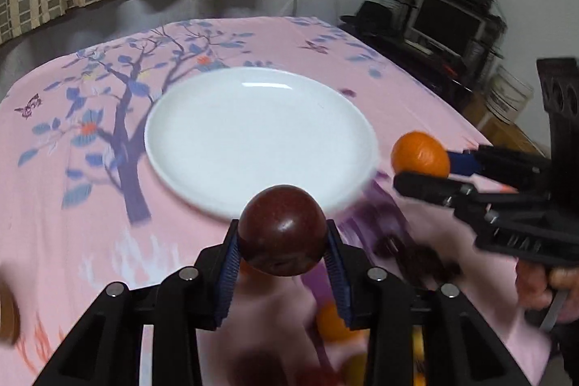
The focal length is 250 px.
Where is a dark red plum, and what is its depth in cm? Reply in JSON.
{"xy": [283, 229], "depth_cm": 9.3}
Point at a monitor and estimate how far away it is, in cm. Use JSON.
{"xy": [443, 20], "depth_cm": 104.8}
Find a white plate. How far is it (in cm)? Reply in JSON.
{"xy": [212, 158], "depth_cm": 25.4}
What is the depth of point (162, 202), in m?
0.21
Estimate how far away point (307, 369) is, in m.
0.14
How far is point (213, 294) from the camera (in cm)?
7.0
